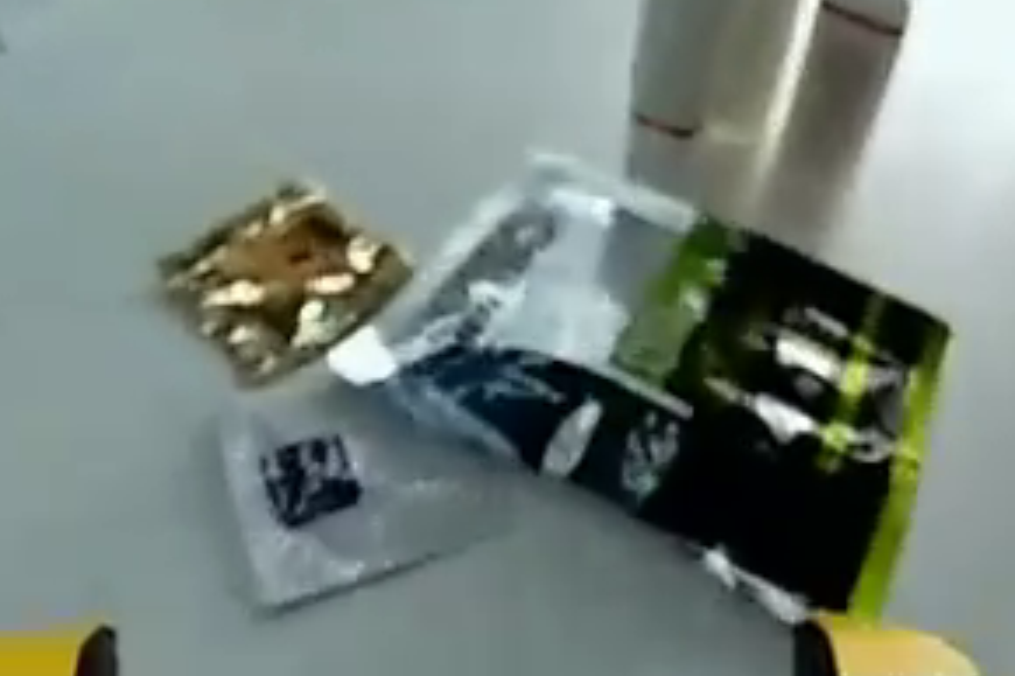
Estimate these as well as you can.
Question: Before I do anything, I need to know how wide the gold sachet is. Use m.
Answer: 0.062 m.

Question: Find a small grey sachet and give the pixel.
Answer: (341, 495)

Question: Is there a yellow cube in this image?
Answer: No.

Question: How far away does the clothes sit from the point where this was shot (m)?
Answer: Not visible.

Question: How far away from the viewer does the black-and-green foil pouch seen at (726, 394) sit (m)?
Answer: 0.188 m.

